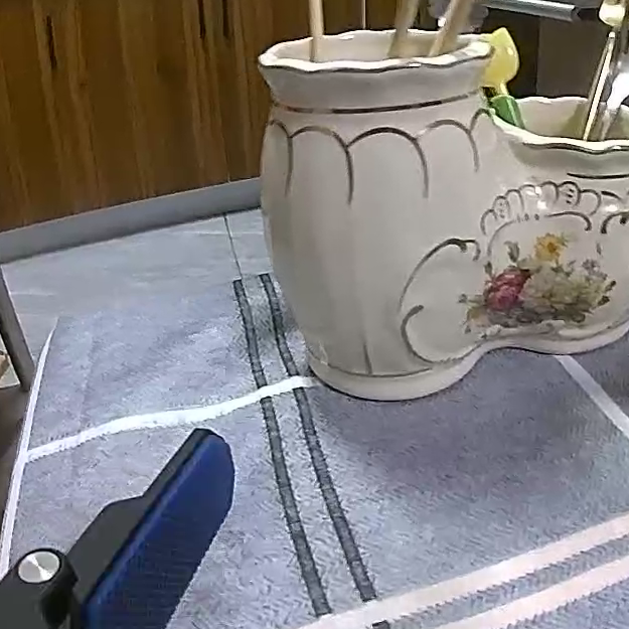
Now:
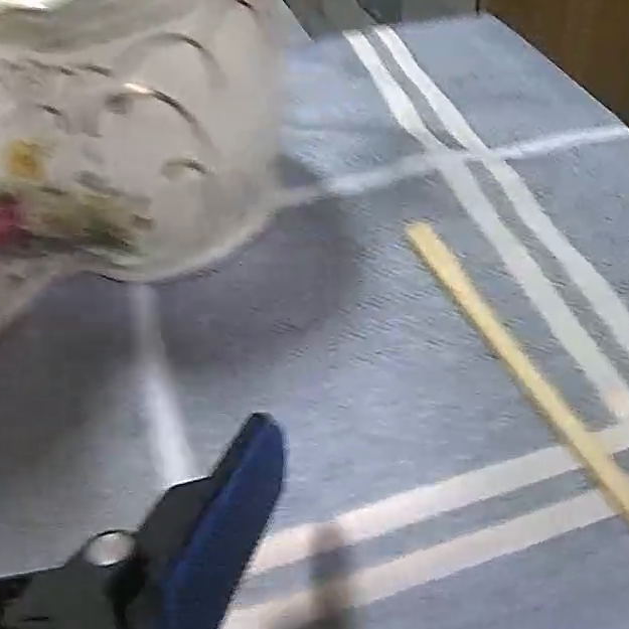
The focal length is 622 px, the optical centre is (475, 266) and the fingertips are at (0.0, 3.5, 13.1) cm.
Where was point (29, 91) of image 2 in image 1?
[563, 200]
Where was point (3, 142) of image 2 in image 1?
[539, 232]
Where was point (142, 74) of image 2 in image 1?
out of view
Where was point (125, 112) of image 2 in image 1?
[624, 223]
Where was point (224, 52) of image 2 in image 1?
out of view
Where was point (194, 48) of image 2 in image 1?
out of view
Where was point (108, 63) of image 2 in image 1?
[616, 191]
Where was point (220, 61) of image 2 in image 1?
out of view
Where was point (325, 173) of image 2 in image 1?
out of view
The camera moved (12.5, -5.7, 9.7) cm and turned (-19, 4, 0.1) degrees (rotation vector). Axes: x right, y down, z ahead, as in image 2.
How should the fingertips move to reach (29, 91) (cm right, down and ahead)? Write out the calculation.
Match in image 1: (563, 200)
Lens distortion: too large to triangulate
Estimated depth ≈ 11.6 cm
Right of the camera ≈ -10.7 cm
Down from the camera ≈ -4.2 cm
Offset = (right, down, depth) − fingertips = (-10.7, -4.2, 11.6) − (0.0, 3.5, 13.1) = (-10.7, -7.7, -1.5) cm
Would closing now pinch that exact spot? no
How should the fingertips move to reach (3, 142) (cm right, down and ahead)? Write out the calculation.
Match in image 1: (539, 232)
Lens distortion: too large to triangulate
Estimated depth ≈ 11.9 cm
Right of the camera ≈ -11.7 cm
Down from the camera ≈ -3.1 cm
Offset = (right, down, depth) − fingertips = (-11.7, -3.1, 11.9) − (0.0, 3.5, 13.1) = (-11.7, -6.6, -1.2) cm
Would closing now pinch that exact spot? no
